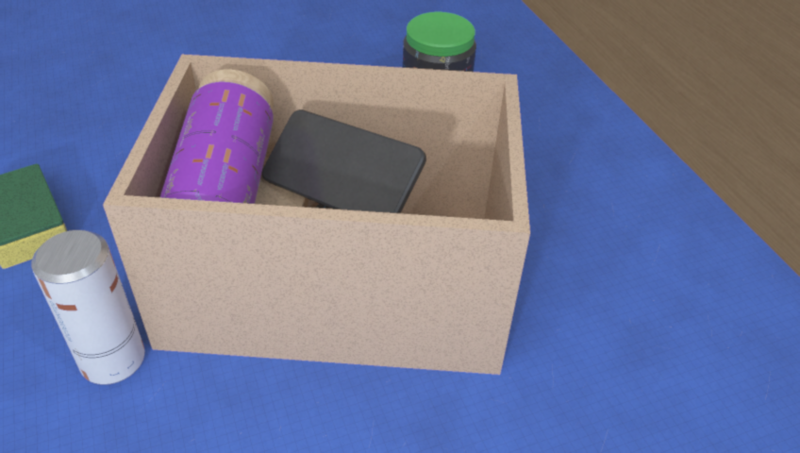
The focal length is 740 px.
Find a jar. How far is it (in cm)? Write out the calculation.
Pixel: (223, 141)
Endpoints: (182, 130), (266, 149)
Size in the image = √((266 - 182)² + (149 - 130)²) = 86 px
Real size ≈ 6.7 cm
Distance = focal length × real size / size in the image = 740 × 6.7 / 86 = 57.7 cm
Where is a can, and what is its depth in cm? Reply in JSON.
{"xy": [90, 305], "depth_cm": 54.3}
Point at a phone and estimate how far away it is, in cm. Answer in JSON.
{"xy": [343, 165], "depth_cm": 60.0}
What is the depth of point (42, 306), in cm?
67.0
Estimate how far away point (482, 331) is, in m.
0.59
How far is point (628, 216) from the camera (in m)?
0.78
